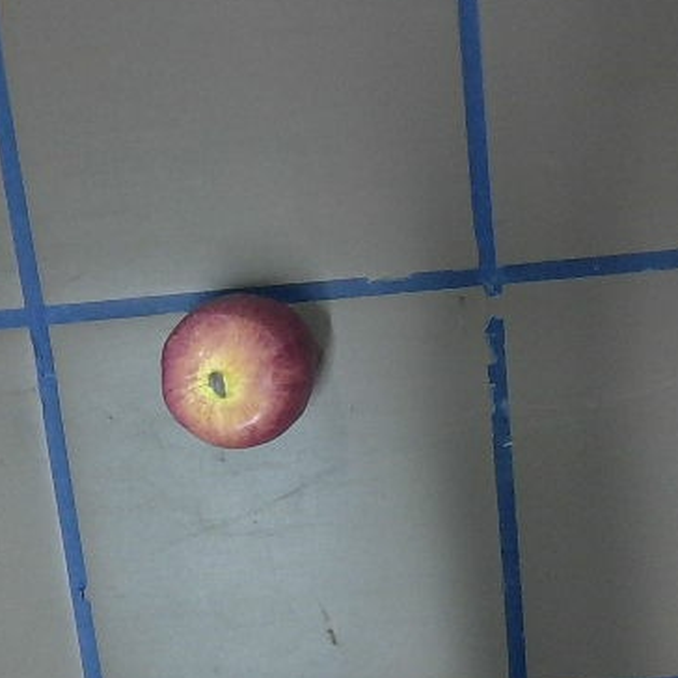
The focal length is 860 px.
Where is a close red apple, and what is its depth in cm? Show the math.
Location: (243, 356)
Opposite edges: (183, 425), (295, 313)
Size in pixels = sqrt((295 - 183)^2 + (425 - 313)^2) = 158 px
Physical size: about 7.6 cm
Distance from the camera = focal length * physical size / size in pixels = 860 * 7.6 / 158 = 41.4 cm
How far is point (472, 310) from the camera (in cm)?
45.2
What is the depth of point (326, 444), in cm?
46.7
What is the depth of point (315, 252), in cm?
44.8
